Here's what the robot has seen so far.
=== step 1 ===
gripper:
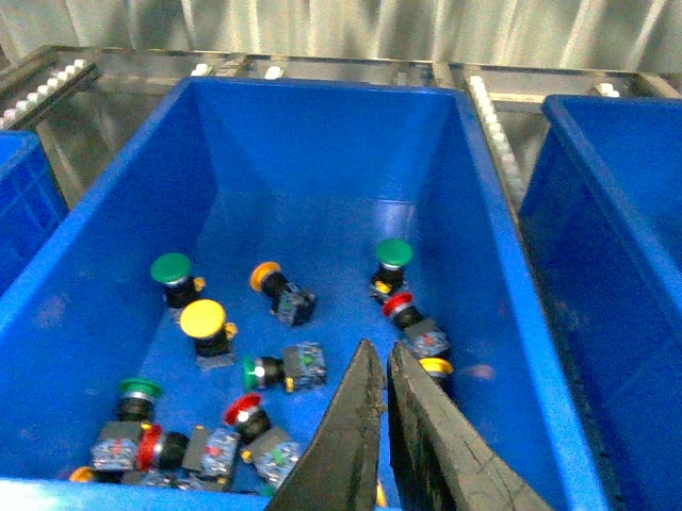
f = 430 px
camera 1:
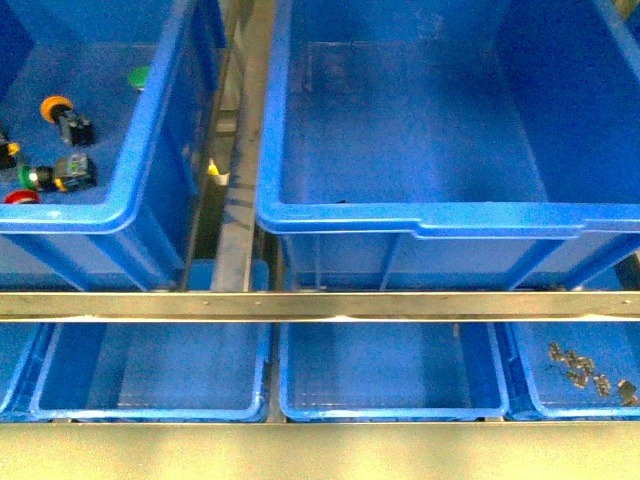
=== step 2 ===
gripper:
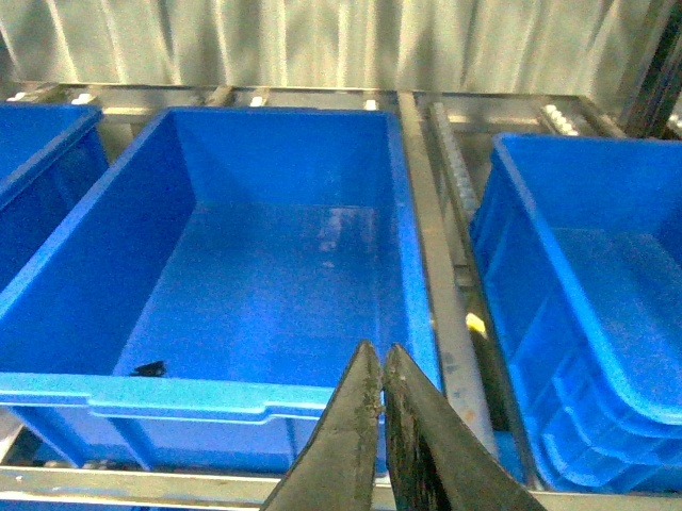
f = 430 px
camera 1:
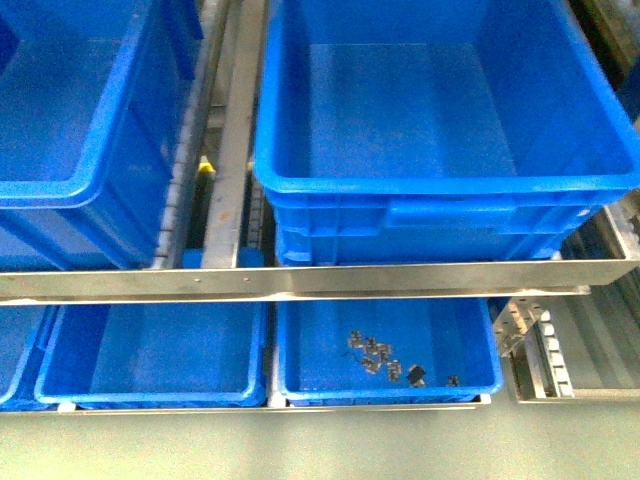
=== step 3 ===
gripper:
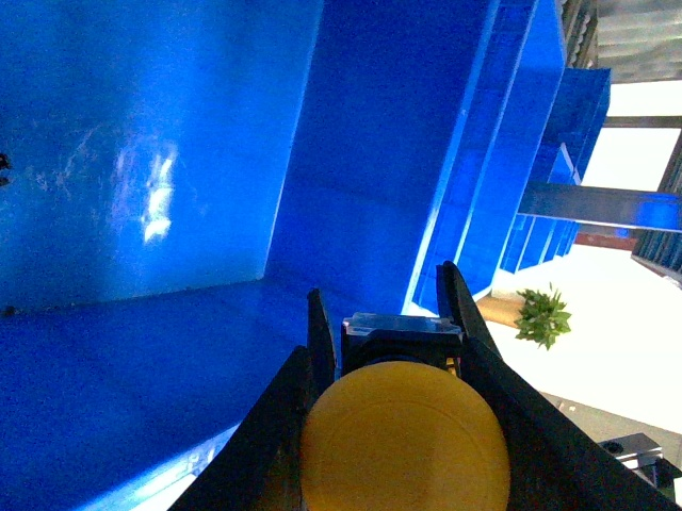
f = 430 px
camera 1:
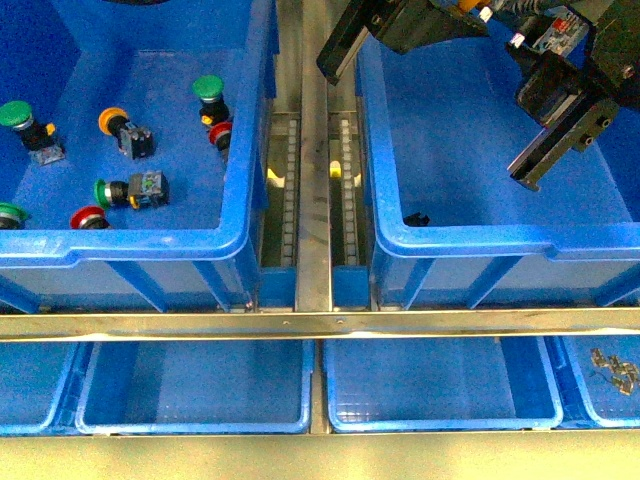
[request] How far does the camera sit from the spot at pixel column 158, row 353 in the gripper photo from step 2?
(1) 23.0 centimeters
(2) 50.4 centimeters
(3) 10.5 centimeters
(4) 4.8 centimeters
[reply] (2) 50.4 centimeters
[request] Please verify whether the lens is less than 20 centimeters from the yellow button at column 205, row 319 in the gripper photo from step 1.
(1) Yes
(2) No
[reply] (2) No
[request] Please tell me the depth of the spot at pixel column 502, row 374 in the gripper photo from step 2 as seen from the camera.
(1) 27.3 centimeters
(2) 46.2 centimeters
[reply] (2) 46.2 centimeters
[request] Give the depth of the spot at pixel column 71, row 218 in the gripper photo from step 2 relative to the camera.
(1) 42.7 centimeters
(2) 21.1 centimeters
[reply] (1) 42.7 centimeters
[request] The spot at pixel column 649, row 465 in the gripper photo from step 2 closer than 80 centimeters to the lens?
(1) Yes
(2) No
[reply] (1) Yes
